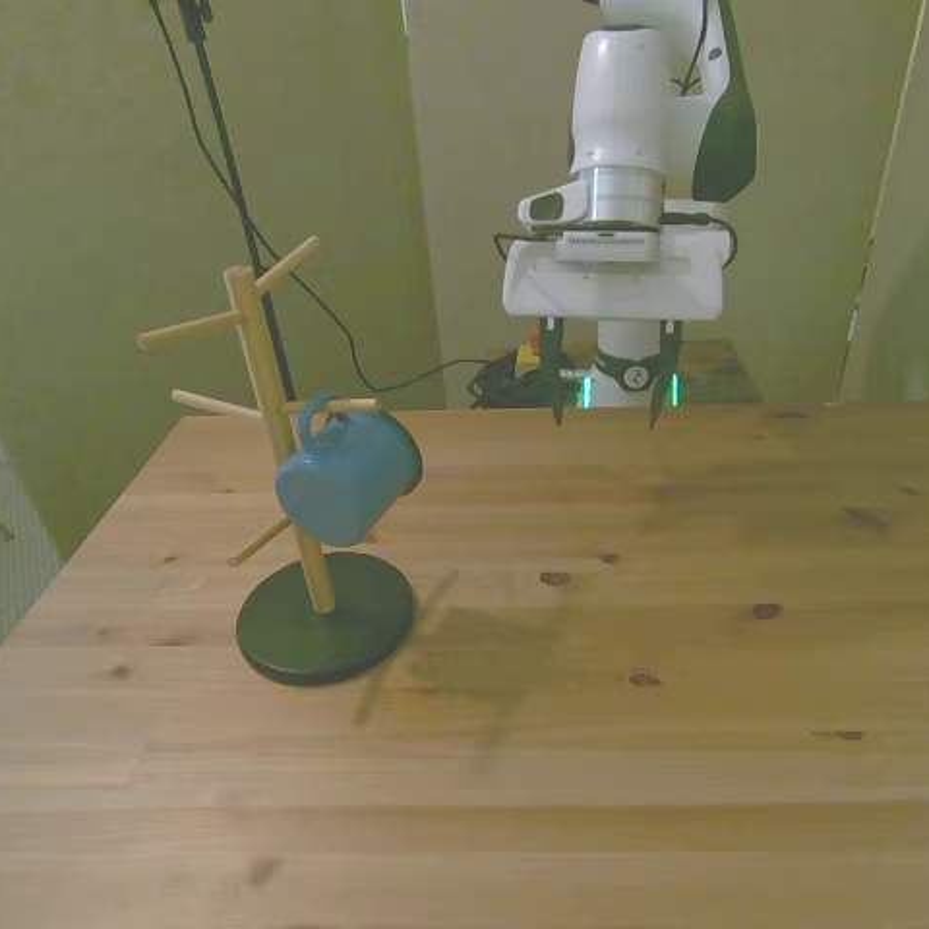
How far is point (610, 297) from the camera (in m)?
0.681
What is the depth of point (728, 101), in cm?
71.4
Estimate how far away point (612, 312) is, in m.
0.683
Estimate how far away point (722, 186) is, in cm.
72.8
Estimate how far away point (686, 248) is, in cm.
66.3
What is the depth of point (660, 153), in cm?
65.8
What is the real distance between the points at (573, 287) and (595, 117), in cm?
14.2
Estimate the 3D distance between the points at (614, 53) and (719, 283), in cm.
21.0
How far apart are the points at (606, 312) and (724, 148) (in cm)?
19.4
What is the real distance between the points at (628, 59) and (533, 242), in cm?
16.7
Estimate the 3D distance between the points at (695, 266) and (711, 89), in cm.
20.8
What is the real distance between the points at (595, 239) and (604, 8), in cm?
33.5
